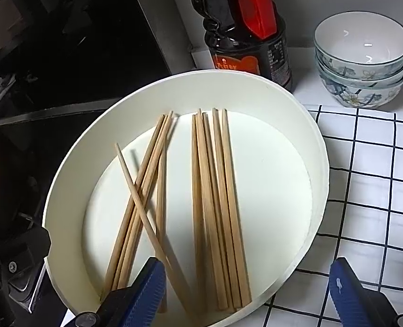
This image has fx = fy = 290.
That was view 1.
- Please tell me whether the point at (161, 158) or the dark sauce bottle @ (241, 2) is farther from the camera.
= point at (161, 158)
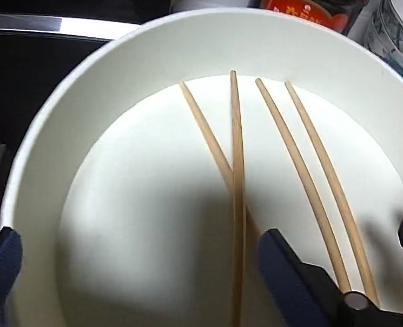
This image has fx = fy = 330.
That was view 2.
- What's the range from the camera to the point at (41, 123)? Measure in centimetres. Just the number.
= 14
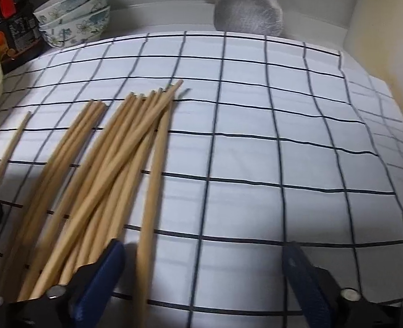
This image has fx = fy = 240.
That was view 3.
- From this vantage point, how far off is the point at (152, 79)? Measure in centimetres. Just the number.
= 22
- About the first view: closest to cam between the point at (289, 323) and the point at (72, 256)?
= point at (289, 323)
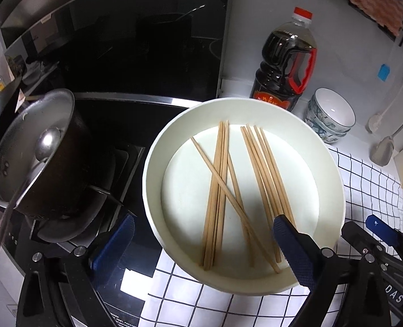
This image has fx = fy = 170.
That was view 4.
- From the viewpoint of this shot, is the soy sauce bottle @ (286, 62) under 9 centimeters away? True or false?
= false
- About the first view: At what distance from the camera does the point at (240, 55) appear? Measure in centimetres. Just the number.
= 32
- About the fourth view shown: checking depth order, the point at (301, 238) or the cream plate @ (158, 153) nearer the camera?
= point at (301, 238)
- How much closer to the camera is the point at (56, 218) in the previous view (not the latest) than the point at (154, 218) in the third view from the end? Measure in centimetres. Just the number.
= 6
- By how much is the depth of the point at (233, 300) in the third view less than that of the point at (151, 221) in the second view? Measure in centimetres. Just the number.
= 9
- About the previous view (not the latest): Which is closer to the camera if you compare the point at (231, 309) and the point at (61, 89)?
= point at (231, 309)
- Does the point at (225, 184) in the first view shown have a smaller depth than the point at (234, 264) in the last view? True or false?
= false
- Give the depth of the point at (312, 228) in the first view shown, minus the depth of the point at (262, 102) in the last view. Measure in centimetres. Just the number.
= -10
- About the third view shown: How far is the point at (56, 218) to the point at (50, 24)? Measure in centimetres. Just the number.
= 29
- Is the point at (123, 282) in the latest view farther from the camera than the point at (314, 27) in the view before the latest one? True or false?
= false
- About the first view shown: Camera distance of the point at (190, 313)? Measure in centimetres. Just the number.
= 23
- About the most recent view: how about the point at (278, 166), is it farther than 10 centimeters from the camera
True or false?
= true
